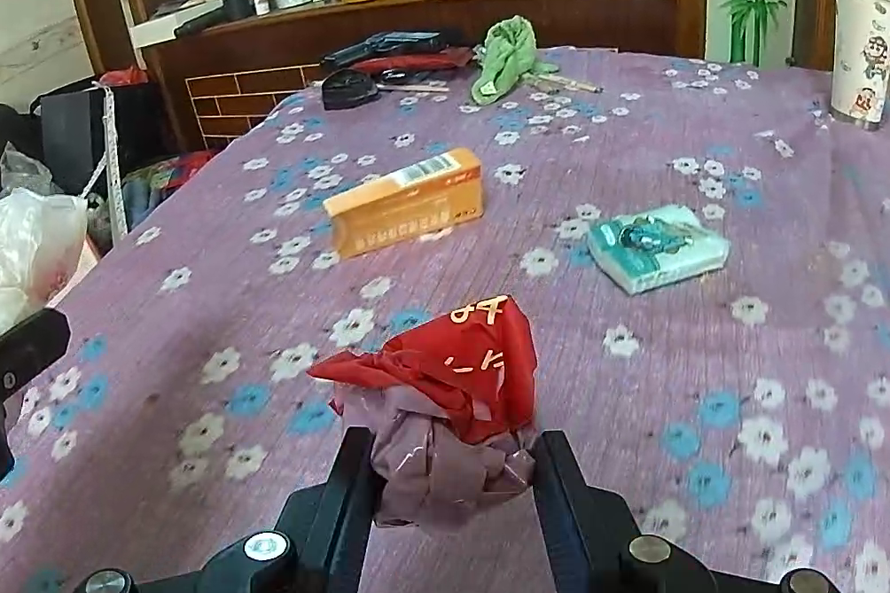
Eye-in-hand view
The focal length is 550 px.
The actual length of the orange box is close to 4.0 in.
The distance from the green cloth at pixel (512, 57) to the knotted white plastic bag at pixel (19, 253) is 22.3 in.
